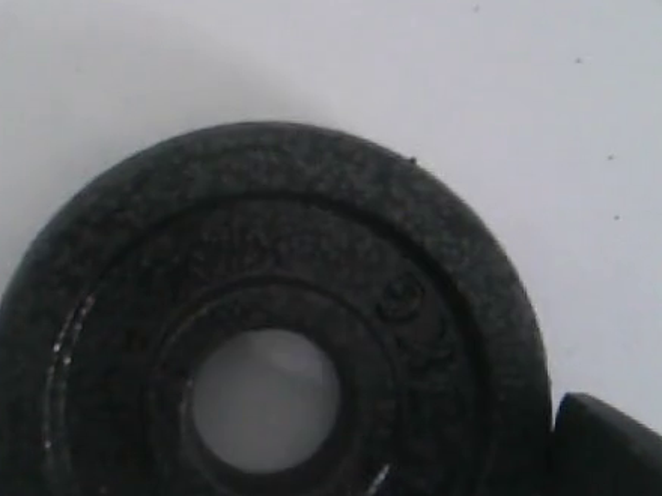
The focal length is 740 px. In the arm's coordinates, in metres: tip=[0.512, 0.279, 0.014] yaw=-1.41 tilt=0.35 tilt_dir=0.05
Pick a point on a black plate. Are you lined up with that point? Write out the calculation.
Black plate: pixel (106, 370)
Going straight down, the gripper lands at: (233, 429)
Gap right in the picture ~ -0.021 m
Gap up in the picture ~ 0.013 m
Picture right, in the arm's axes = (cos(yaw), sin(yaw)) = (cos(-1.41), sin(-1.41)) = (0.160, -0.987)
Picture up, in the arm's axes = (-sin(yaw), cos(yaw)) = (0.987, 0.160)
Move = gap right * picture right + gap up * picture up = -0.021 * (0.160, -0.987) + 0.013 * (0.987, 0.160) = (0.009, 0.023) m
New position = tip + move = (0.512, 0.279) + (0.009, 0.023) = (0.521, 0.302) m
Length of the move = sqrt(0.009**2 + 0.023**2) = 0.025 m
Lined up (within 0.02 m)? 0.025 >= 0.02, so no
